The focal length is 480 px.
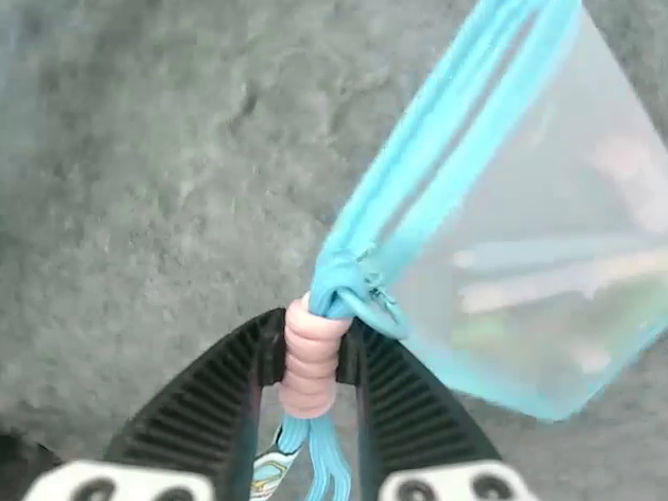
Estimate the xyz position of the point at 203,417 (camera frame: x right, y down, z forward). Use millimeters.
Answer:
(-25, 32, 91)

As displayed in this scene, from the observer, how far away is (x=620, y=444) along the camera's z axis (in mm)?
298

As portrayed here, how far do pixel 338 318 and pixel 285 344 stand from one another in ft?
0.05

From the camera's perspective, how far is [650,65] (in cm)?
24.3

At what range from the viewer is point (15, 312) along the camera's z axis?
0.833ft

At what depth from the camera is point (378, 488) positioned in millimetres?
79

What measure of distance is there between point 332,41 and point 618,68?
14.7 cm

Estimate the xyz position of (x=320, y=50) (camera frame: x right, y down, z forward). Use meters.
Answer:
(-0.006, -0.097, 0.231)

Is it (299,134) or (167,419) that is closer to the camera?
(167,419)

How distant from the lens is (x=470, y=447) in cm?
8.5

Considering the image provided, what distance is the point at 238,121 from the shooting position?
237 millimetres

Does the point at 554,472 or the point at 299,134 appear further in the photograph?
the point at 554,472

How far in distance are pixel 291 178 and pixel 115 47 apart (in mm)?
101

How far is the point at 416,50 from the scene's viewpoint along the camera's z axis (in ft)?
0.77

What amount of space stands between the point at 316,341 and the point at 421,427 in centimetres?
3.9

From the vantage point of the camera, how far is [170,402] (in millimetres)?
92

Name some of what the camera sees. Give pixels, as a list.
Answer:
- zip slider (375, 296)
- stationery (546, 281)
- pouch (503, 239)
- blue cord (321, 454)

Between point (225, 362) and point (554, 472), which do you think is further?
point (554, 472)
